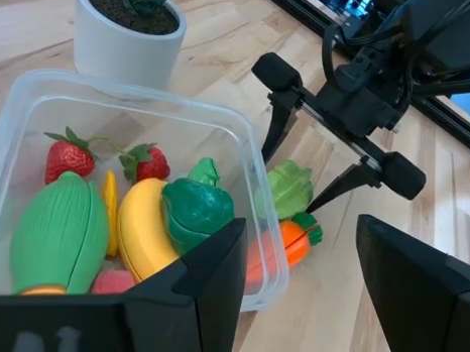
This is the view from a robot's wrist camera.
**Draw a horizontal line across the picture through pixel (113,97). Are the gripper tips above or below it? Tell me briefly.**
In the picture, the gripper tips are below pixel (113,97).

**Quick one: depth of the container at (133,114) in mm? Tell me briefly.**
252 mm, roughly.

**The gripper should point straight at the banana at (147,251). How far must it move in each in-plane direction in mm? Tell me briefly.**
90 mm to the left and 65 mm down, roughly.

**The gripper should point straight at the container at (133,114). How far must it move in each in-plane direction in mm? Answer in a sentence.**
I'd say 117 mm to the left and 12 mm up.

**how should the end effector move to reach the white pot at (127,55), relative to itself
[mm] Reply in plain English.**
137 mm to the left, 55 mm up and 208 mm forward in the gripper frame.

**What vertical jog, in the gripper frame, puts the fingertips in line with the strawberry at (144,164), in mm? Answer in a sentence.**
The up/down move of the end effector in its own frame that lines it up with the strawberry at (144,164) is 26 mm down.

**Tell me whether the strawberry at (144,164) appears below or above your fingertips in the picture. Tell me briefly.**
The strawberry at (144,164) appears above the fingertips in the picture.

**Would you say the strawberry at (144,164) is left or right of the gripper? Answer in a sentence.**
That's left.

